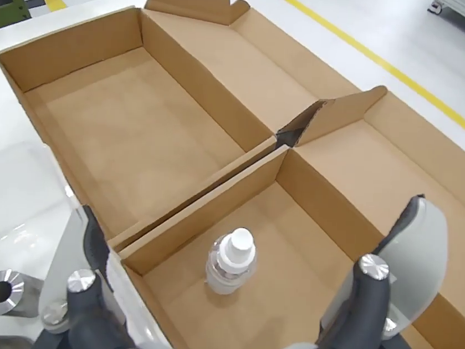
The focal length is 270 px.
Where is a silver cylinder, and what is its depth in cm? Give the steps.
Pixel: (8, 291)
Edge pixels: (9, 315), (12, 269)
Apparent size = sqrt((12 - 9)**2 + (315 - 269)**2) = 46 px
Actual size ~ 3.8 cm
Distance from the camera = focal length * actual size / apparent size = 270 * 3.8 / 46 = 22.3 cm
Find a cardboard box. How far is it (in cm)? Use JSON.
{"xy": [316, 204], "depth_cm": 31.3}
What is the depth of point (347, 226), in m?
0.291
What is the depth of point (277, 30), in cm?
50.5
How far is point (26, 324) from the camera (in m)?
0.249
